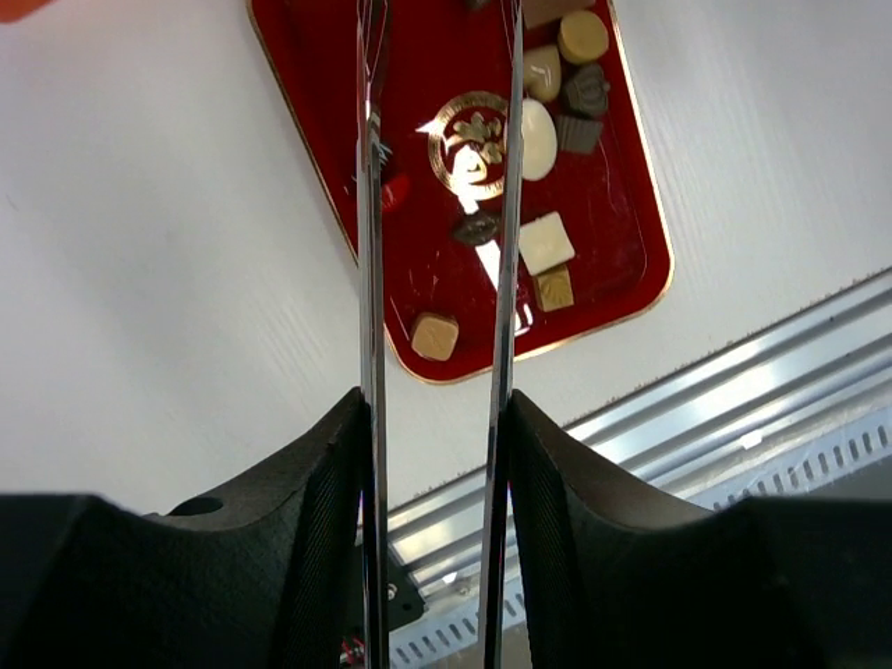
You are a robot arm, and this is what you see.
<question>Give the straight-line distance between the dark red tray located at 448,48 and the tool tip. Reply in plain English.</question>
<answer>Distance from the fingertips to the dark red tray located at 448,48: 215 mm.</answer>
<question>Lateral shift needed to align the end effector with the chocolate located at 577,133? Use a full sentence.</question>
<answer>The arm's lateral step to align the jaws with the chocolate located at 577,133 is 73 mm right.</answer>
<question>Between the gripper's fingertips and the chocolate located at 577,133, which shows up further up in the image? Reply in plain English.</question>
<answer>In the image, the chocolate located at 577,133 appears further up.</answer>
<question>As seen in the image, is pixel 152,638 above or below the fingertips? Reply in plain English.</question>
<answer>In the image, pixel 152,638 is below the fingertips.</answer>
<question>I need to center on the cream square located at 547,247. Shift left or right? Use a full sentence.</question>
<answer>To center on the cream square located at 547,247, the arm must translate right.</answer>
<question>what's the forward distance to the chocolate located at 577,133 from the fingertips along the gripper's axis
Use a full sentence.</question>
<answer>Depth-wise, along the approach, the chocolate located at 577,133 lies in front of the fingers by 181 mm.</answer>
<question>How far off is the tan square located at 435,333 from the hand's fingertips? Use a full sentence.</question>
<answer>The tan square located at 435,333 is located 171 mm from the end effector's fingertips.</answer>
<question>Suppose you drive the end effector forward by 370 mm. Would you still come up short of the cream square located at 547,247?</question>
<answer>no</answer>
